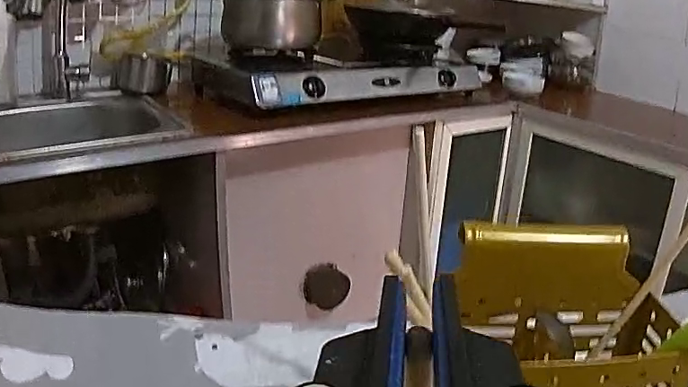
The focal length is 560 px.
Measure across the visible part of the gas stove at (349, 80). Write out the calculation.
Real span ≈ 75.8 cm
Opposite edges: (192, 73), (479, 86)
Apparent span = √((479 - 192)² + (86 - 73)²) = 287 px
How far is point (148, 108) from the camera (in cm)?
110.1
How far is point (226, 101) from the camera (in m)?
1.215
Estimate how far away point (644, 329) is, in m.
0.315
